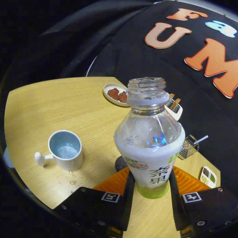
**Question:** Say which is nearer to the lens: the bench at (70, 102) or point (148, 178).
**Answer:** point (148, 178)

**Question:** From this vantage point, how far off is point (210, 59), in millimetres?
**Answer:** 342 mm

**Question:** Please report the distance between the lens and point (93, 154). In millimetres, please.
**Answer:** 308 mm

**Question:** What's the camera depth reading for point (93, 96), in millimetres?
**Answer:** 578 mm

